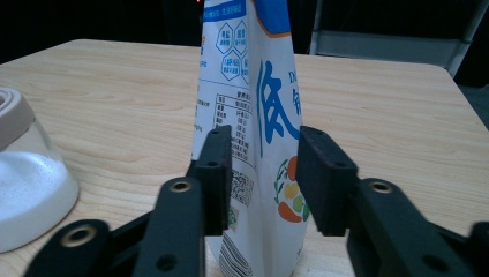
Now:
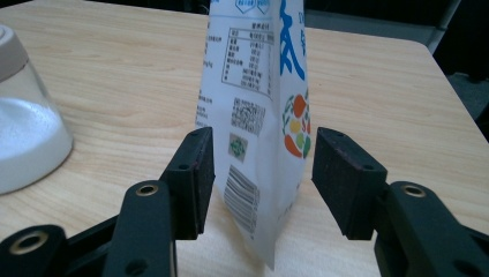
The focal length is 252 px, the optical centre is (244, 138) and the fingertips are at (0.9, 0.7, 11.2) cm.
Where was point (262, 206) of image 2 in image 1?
out of view
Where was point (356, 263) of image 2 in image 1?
out of view
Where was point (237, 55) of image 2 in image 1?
[224, 122]
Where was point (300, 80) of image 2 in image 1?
[294, 140]
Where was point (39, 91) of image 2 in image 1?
[45, 146]
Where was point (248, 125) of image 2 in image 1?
[238, 194]
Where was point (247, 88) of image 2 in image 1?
[236, 156]
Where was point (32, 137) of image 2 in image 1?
[36, 194]
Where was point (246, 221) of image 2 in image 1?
out of view
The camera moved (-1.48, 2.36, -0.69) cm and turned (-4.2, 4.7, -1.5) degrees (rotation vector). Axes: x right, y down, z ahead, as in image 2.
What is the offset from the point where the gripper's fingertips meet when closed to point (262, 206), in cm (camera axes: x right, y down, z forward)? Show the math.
In image 1: out of view, so can't triangulate
Estimated depth ≈ 12.1 cm
Right of the camera = (x − centre x) × depth ÷ focal length = (262 − 244) × 12.1 ÷ 252 = 0.9 cm
Down from the camera = (y − centre y) × depth ÷ focal length = (206 − 138) × 12.1 ÷ 252 = 3.3 cm
Offset = (right, down, depth) − fingertips = (0.9, 3.3, 12.1) − (0.9, 0.7, 11.2) = (0.0, 2.6, 0.9) cm
Between the fingers? no
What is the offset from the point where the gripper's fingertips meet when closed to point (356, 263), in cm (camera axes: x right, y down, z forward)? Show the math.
In image 1: out of view, so can't triangulate
Estimated depth ≈ 14.3 cm
Right of the camera ≈ 6.5 cm
Down from the camera ≈ 7.2 cm
Offset = (right, down, depth) − fingertips = (6.5, 7.2, 14.3) − (0.9, 0.7, 11.2) = (5.6, 6.5, 3.1) cm
Between the fingers? no
